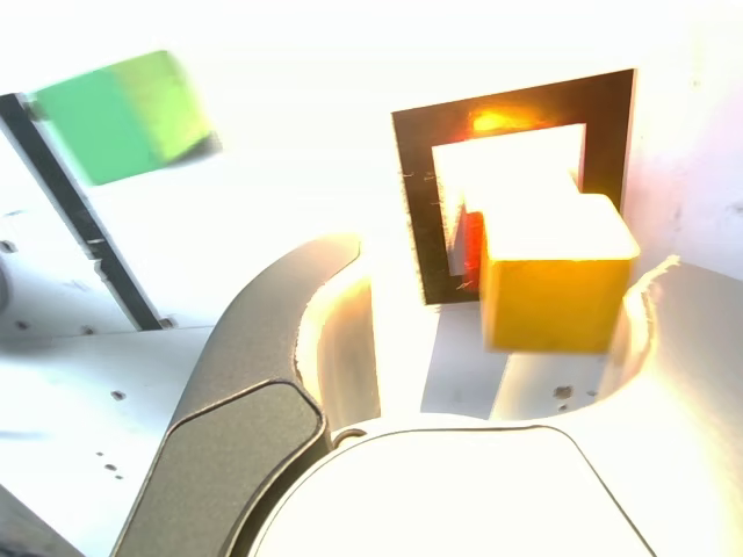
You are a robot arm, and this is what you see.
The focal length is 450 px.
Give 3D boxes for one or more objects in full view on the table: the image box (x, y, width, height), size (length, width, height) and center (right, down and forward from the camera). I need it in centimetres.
- green cube: [35, 51, 176, 134], [3.9, 3.9, 4.1], [-10.0, -6.9, 18.9] cm

